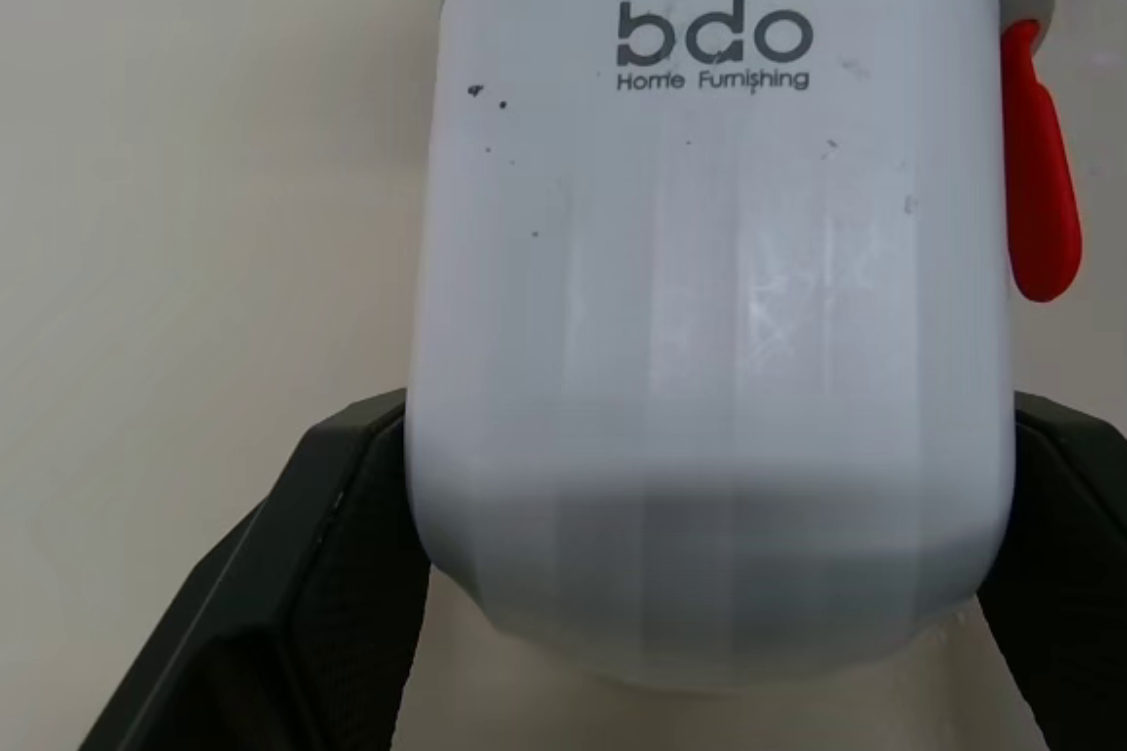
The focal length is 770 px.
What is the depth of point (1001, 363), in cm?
7.1
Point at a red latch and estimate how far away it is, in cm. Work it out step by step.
Pixel: (1046, 237)
Edges: (1034, 21), (1048, 300)
Size in pixels = sqrt((1048 - 1034)^2 + (300 - 21)^2) = 279 px
Real size: about 3.1 cm
Depth = focal length * real size / size in pixels = 770 * 3.1 / 279 = 8.6 cm
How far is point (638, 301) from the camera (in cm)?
7.0
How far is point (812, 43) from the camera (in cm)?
7.4
